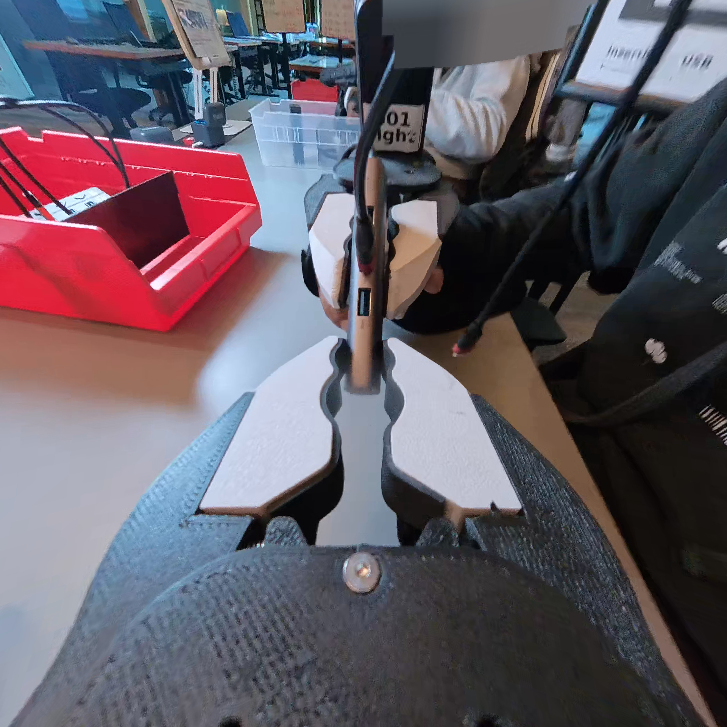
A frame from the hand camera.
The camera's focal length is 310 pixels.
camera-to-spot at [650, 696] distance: 41 mm
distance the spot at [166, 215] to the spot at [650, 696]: 483 mm
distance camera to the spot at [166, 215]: 368 mm
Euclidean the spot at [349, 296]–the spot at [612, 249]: 310 mm
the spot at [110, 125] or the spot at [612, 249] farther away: the spot at [110, 125]
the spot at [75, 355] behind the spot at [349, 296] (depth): 131 mm
